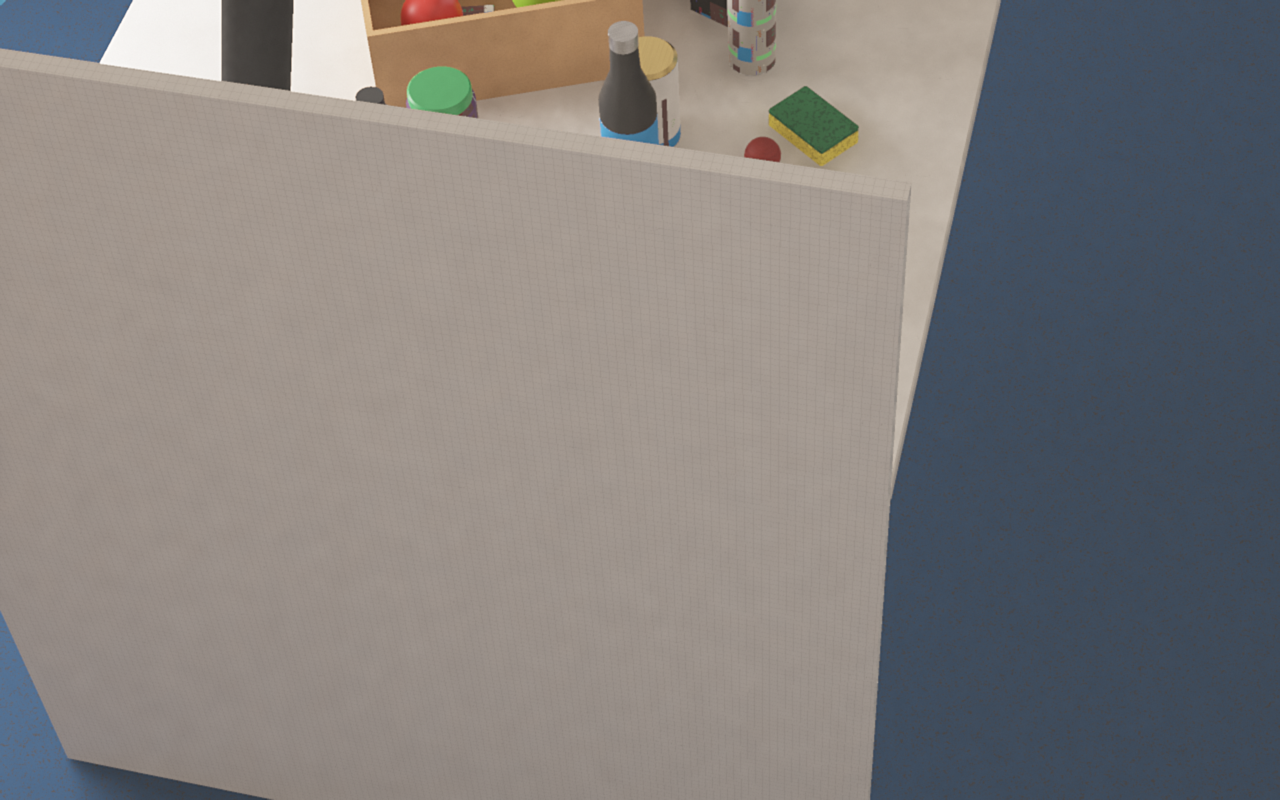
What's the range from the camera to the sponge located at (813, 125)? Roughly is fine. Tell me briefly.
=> 2.6 m or so.
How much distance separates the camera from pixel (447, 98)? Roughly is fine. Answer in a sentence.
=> The camera is 2.5 m from pixel (447, 98).
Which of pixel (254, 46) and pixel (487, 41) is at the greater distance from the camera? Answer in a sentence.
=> Pixel (487, 41) sits farther back.
